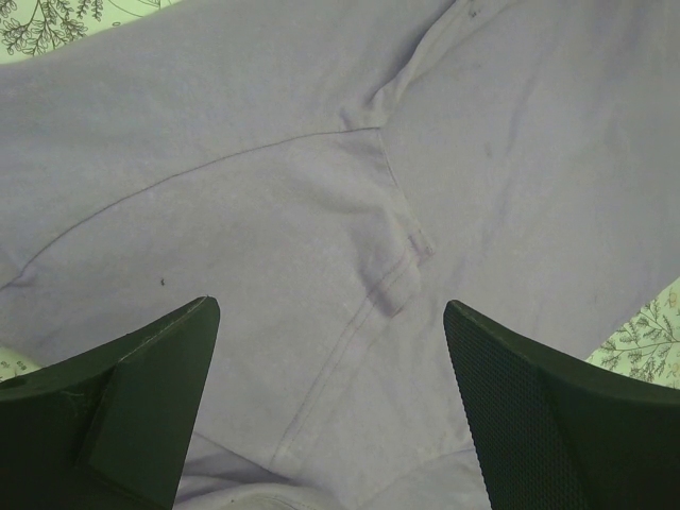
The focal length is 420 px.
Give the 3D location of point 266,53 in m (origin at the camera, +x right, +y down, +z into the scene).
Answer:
(-0.037, -0.115, 0.233)

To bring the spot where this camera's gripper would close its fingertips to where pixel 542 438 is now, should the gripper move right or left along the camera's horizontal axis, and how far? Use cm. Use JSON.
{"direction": "right", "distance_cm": 4.2}

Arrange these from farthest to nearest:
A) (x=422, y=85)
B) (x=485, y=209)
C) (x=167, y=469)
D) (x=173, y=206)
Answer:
(x=485, y=209) → (x=422, y=85) → (x=173, y=206) → (x=167, y=469)

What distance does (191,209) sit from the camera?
0.225 meters

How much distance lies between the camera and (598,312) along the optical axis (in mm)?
345

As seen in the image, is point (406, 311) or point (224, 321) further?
point (406, 311)

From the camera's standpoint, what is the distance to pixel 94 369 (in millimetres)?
83

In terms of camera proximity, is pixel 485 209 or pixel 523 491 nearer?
pixel 523 491

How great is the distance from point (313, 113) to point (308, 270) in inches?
3.67

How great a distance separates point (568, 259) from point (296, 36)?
261 mm

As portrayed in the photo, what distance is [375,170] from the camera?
26.3 cm

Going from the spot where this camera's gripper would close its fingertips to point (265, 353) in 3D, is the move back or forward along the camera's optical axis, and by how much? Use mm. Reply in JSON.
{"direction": "forward", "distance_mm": 96}

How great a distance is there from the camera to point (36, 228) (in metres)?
0.200

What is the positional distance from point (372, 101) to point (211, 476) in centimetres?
24.4

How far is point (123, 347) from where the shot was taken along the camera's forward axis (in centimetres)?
9.6

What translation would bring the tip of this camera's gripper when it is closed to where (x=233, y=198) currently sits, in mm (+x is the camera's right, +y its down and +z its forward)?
(-54, -52, 83)

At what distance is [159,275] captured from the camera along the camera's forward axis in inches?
8.73

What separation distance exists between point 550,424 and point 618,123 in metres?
0.358

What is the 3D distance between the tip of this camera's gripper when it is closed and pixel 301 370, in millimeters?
117

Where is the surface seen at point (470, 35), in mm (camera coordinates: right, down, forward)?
(95, -152, 282)

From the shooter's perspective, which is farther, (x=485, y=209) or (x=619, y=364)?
(x=619, y=364)

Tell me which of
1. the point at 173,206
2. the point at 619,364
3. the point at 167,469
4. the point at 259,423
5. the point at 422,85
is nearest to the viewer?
the point at 167,469

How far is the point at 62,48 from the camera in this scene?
7.82 inches

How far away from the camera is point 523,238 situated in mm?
309

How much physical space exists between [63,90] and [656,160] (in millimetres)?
443

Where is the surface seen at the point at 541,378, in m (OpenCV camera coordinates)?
(0.041, 0.023, 0.080)
